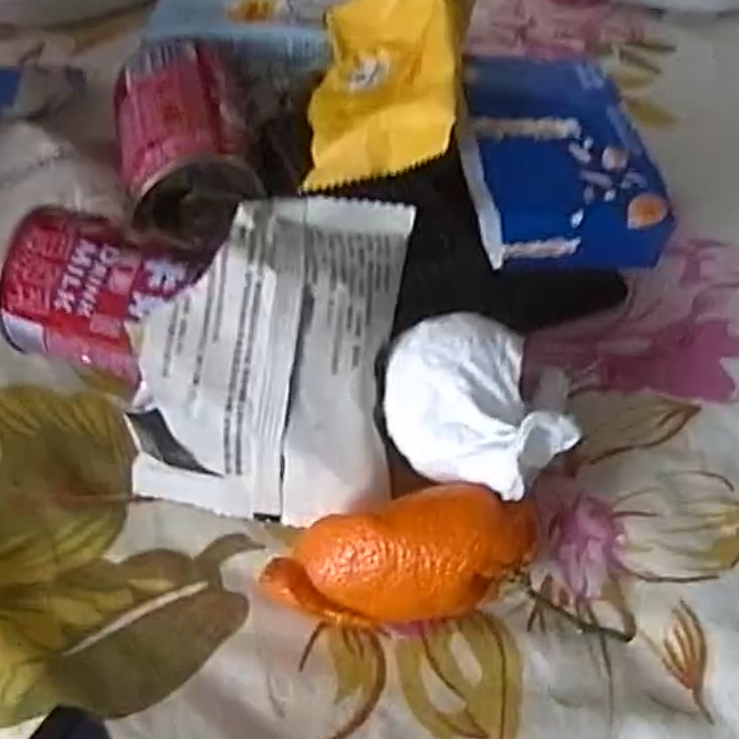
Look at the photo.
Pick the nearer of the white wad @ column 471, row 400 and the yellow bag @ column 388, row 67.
white wad
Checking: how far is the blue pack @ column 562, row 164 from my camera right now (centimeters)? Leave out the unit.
24.1
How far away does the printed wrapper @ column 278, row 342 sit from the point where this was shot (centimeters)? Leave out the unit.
21.4
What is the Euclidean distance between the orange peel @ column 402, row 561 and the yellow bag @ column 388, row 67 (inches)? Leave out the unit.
7.3
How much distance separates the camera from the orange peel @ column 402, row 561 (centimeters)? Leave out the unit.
20.7
